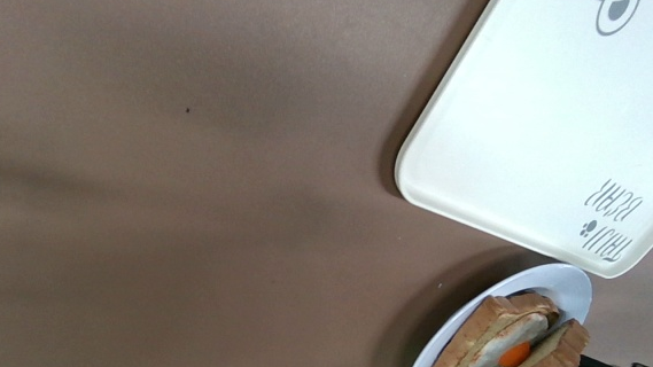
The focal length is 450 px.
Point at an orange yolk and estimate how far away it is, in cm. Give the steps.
Position in the image: (511, 359)
Endpoints: (499, 364), (529, 349)
Apparent size = √((529 − 499)² + (364 − 349)²) = 34 px
Physical size ≈ 3.0 cm
Depth = focal length × physical size / apparent size = 450 × 3.0 / 34 = 39.7 cm
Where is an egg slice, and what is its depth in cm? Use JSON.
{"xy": [529, 328], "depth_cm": 40.3}
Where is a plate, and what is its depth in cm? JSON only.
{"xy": [562, 282], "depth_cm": 41.5}
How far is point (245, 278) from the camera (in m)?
0.309
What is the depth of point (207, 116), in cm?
23.8
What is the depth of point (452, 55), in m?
0.273
